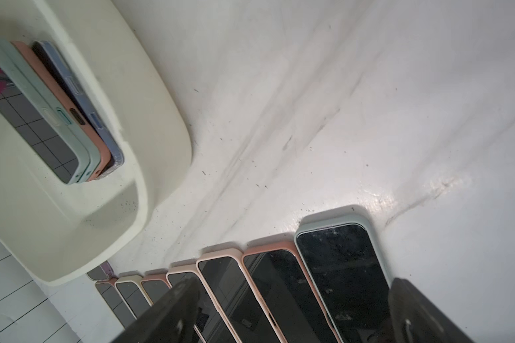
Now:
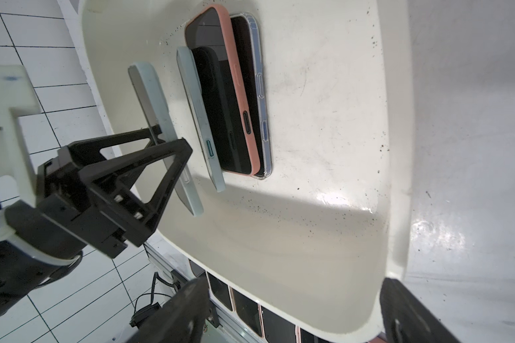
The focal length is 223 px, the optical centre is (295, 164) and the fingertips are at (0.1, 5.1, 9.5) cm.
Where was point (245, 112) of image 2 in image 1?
[72, 109]
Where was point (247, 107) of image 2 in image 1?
[74, 105]
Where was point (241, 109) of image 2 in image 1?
[66, 106]
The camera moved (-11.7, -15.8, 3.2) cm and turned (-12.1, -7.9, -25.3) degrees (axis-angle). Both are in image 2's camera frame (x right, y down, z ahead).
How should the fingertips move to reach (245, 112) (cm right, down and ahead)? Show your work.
Match in image 1: (72, 109)
Lens distortion: small
With the camera's turn undone = (72, 109) rotated by (12.1, 7.9, 25.3) degrees = (157, -21)
Disparity in y = -21 - 112 = -133 px
Pixels from centre = -21 - 164 = -185 px
Depth = (focal length × move down - pixels from centre × move ahead) / disparity = (223 × (-15.8) - (-185) × 3.2) / (-133) = (-3523.4 - (-592)) / (-133) = -2931.4 / (-133) = 22.0 cm
Right of the camera ≈ -4.9 cm
Down from the camera ≈ -4.8 cm
From the fingertips = (right, down, depth) - fingertips = (-4.9, -4.8, 22.0) - (0.1, 5.1, 9.5) = (-5.0, -9.9, 12.5) cm
Is that point where the fingertips would close? no
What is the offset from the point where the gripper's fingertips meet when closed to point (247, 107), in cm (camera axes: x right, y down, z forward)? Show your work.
Match in image 1: (74, 105)
Lens distortion: small
With the camera's turn undone = (74, 105) rotated by (12.1, 7.9, 25.3) degrees = (160, -24)
Disparity in y = -24 - 107 = -131 px
Pixels from centre = -24 - 164 = -188 px
Depth = (focal length × move down - pixels from centre × move ahead) / disparity = (223 × (-15.8) - (-188) × 3.2) / (-131) = (-3523.4 - (-601.6)) / (-131) = -2921.8 / (-131) = 22.3 cm
Right of the camera ≈ -4.7 cm
Down from the camera ≈ -5.3 cm
From the fingertips = (right, down, depth) - fingertips = (-4.7, -5.3, 22.3) - (0.1, 5.1, 9.5) = (-4.8, -10.4, 12.8) cm
Is that point where the fingertips would close? no
